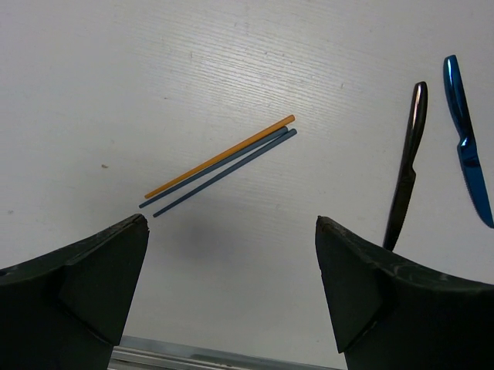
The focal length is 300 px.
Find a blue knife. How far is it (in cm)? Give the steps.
Position in the image: (467, 146)
Endpoints: (446, 58), (483, 222)
Apparent size = √((483 - 446)² + (222 - 58)²) = 168 px
Actual size ≈ 20.2 cm
Depth = focal length · actual size / apparent size = 300 · 20.2 / 168 = 36.1 cm
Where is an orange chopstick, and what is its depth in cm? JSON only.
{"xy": [220, 156], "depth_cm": 33.8}
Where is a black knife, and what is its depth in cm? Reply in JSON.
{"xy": [407, 177], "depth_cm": 35.2}
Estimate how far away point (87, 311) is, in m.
0.093
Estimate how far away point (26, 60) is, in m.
0.310
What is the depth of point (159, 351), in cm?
39.0
